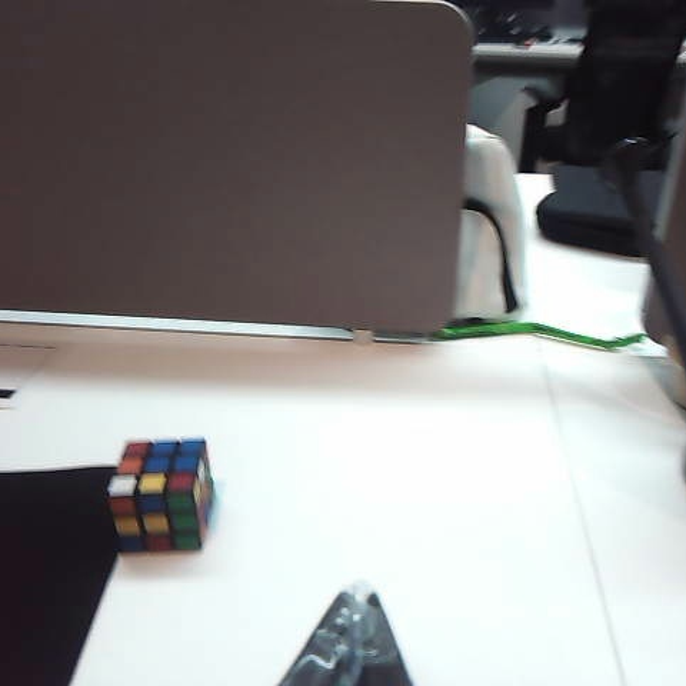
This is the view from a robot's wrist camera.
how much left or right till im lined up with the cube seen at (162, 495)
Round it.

7 inches left

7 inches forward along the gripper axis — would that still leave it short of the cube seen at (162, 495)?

yes

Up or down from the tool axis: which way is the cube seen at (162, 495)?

down

